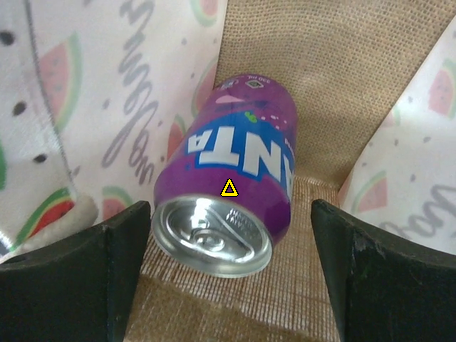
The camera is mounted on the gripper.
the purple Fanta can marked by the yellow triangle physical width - 58 mm
